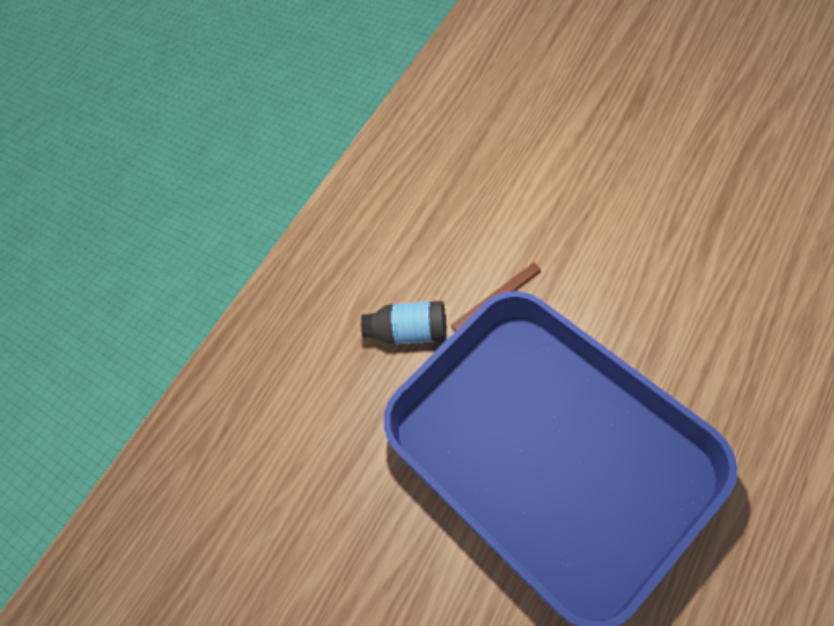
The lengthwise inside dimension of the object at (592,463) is 29 cm.
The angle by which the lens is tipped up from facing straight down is 28°.
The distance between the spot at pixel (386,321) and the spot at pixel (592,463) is 27 cm.
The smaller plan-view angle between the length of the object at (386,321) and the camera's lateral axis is 0°.
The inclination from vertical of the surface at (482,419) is 90°.
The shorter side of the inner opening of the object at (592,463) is 21 cm.
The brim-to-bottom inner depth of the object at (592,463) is 5 cm.
